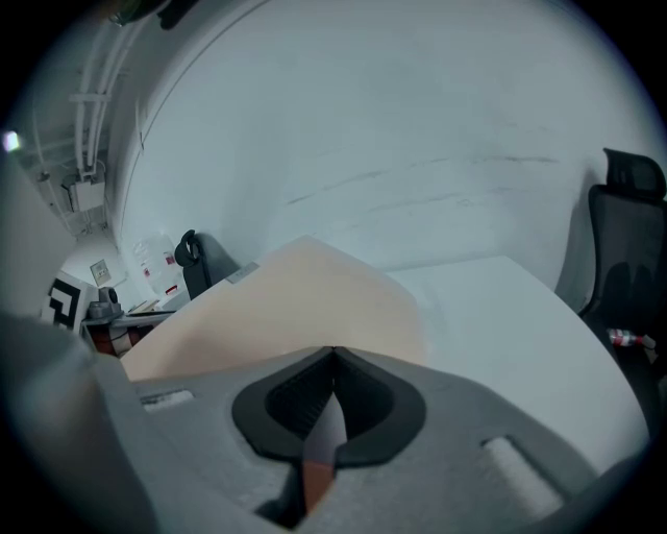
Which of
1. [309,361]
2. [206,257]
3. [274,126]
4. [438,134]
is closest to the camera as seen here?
[309,361]

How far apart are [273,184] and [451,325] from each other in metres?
0.873

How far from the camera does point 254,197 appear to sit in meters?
0.547

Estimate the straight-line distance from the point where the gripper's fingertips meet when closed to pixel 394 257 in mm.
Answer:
455

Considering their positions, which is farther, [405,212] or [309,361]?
[405,212]

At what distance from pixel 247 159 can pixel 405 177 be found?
22.34 inches

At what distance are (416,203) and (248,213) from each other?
2.036ft

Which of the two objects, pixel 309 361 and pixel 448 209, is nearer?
pixel 309 361

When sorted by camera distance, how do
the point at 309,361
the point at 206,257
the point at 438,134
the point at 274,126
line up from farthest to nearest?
the point at 206,257, the point at 274,126, the point at 438,134, the point at 309,361

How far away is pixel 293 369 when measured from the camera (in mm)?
74

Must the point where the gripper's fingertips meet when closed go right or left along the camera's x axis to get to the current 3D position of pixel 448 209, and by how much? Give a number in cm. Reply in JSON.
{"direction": "right", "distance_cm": 35.0}

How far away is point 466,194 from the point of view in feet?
1.183

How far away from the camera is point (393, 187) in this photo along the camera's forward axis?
419mm

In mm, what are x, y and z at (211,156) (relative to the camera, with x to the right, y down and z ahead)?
(-554, -492, 512)

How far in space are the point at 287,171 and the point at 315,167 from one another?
0.341 feet

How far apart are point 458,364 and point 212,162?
1497 mm

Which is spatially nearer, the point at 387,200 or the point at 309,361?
the point at 309,361

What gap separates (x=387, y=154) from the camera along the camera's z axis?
0.384 m

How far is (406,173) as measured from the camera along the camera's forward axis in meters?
0.392

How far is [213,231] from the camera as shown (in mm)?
681

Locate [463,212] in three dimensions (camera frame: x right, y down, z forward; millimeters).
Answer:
(391, -164, 383)

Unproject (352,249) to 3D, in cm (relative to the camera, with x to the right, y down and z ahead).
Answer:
(6.4, -5.7, 53.4)

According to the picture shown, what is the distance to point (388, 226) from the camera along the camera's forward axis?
0.471m

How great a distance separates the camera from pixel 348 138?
1.278 feet

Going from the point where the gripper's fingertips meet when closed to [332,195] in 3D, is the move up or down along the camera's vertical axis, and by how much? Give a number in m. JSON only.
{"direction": "up", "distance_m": 0.279}

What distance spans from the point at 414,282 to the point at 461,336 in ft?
1.150

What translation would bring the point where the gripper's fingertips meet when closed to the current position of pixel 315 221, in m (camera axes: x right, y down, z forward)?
(-0.059, -0.208, 0.422)
